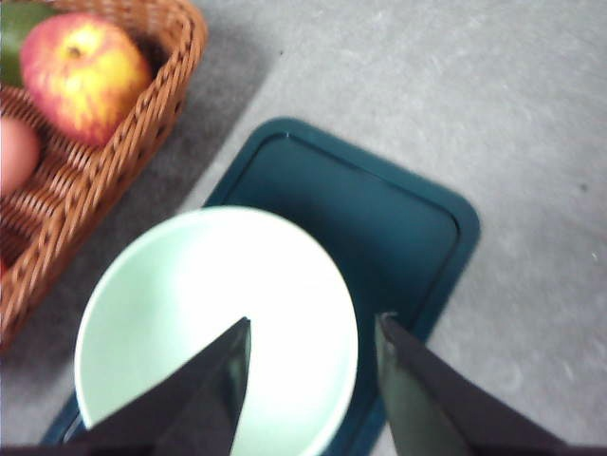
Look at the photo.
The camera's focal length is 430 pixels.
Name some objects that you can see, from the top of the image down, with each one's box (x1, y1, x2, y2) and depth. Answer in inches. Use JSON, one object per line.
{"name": "brown wicker basket", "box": [0, 0, 208, 351], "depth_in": 8.8}
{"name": "green avocado", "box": [0, 1, 58, 86], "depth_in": 10.4}
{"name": "red yellow apple", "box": [20, 12, 151, 146], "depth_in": 9.2}
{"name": "brown egg", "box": [0, 117, 40, 196], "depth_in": 10.6}
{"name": "dark teal tray", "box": [206, 119, 479, 456], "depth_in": 10.4}
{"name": "light green bowl", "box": [75, 207, 358, 456], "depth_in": 9.4}

